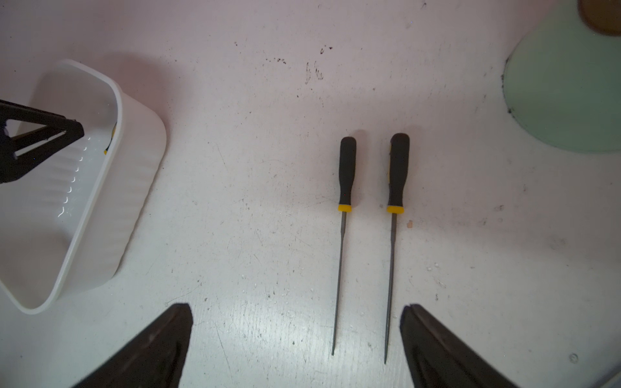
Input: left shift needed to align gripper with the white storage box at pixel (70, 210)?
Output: yes
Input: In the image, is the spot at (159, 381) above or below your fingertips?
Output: below
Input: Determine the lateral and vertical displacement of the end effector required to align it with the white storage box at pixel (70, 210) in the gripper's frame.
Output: 33.8 cm to the left, then 7.4 cm down
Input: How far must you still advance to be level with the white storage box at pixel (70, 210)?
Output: 20.6 cm
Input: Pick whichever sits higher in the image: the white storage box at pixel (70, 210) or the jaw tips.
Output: the white storage box at pixel (70, 210)
